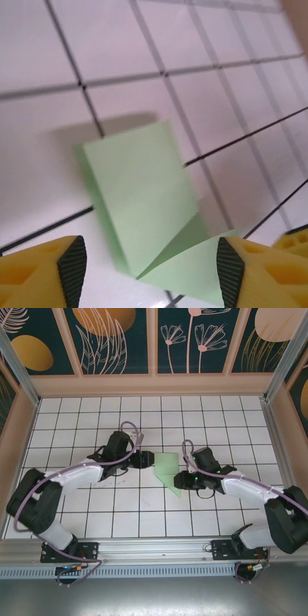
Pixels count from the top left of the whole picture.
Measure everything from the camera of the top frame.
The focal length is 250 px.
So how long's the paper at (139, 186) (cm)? 14.7 centimetres
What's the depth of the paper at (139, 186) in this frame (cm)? 22.4 centimetres
